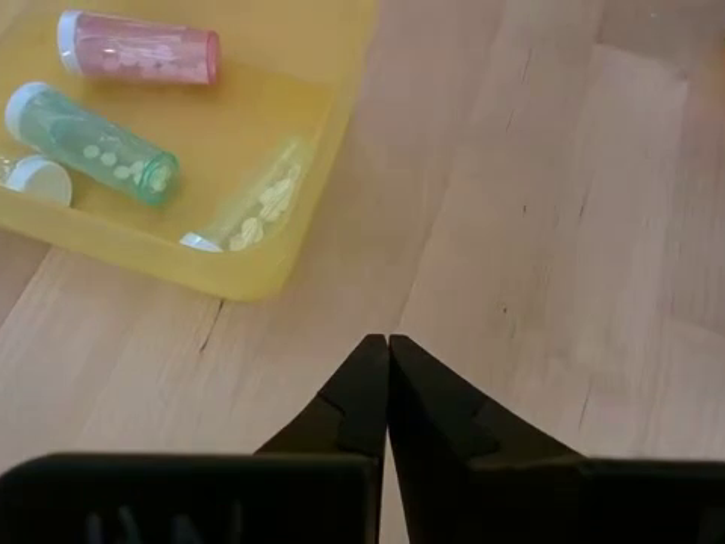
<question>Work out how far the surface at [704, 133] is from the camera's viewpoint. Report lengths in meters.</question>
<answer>0.241 meters</answer>
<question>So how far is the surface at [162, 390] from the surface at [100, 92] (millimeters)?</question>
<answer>143 millimeters</answer>
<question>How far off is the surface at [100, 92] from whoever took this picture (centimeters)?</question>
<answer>22.2 centimeters</answer>
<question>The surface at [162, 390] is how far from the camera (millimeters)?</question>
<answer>178 millimeters</answer>
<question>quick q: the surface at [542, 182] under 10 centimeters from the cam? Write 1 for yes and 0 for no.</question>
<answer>0</answer>
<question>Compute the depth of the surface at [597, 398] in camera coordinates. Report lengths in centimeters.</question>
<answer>19.0 centimeters</answer>
